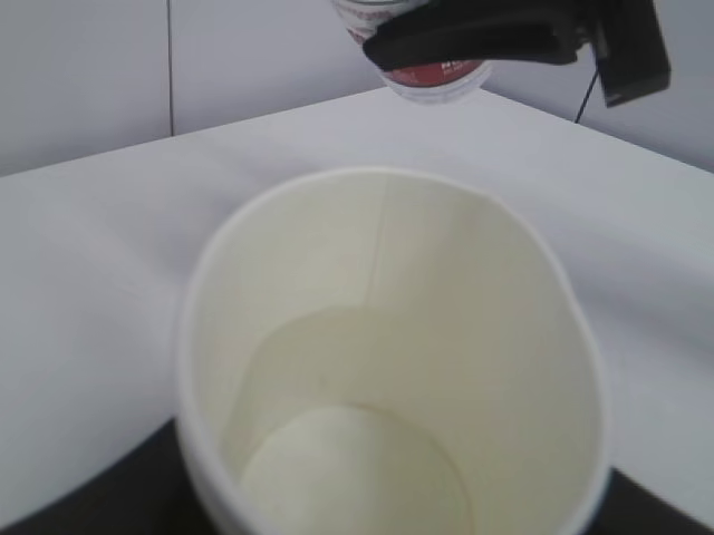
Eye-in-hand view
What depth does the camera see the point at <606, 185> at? 48.0 centimeters
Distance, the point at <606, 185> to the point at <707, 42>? 20.8 centimeters
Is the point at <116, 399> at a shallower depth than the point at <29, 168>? yes
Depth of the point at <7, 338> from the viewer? 21.6 centimeters
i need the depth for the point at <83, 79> 35.1 centimeters
